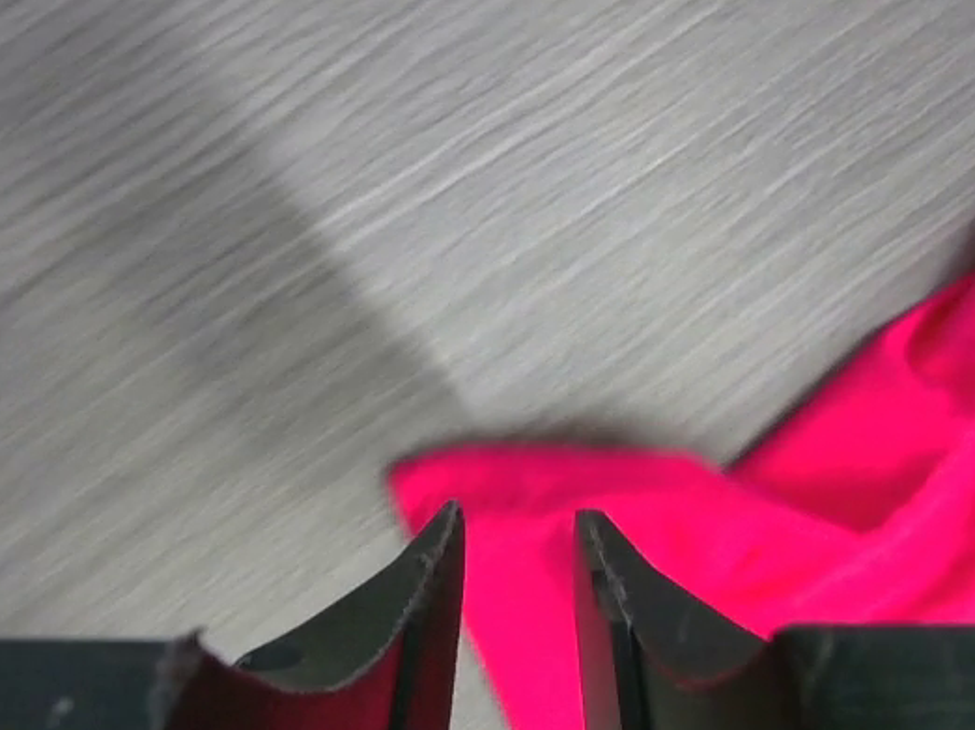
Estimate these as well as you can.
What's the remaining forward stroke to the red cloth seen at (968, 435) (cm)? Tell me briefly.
Around 5.9 cm forward.
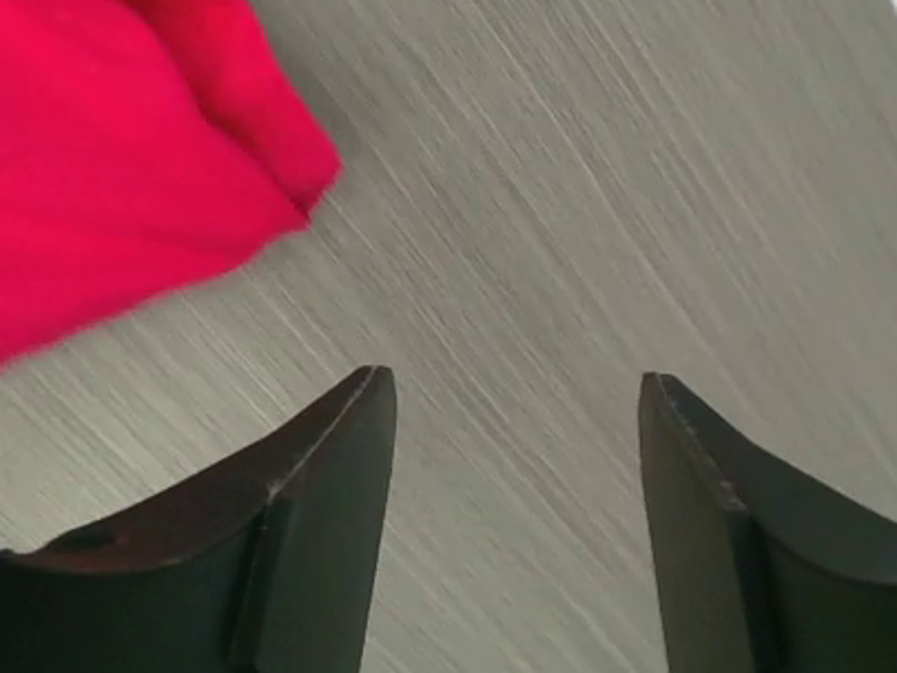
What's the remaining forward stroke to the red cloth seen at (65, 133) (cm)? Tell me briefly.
Around 13.8 cm forward.
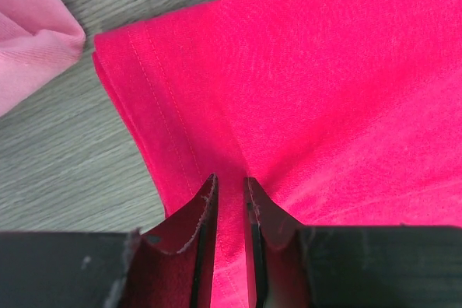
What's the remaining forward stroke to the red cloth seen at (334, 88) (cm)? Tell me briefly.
Around 2.8 cm forward.
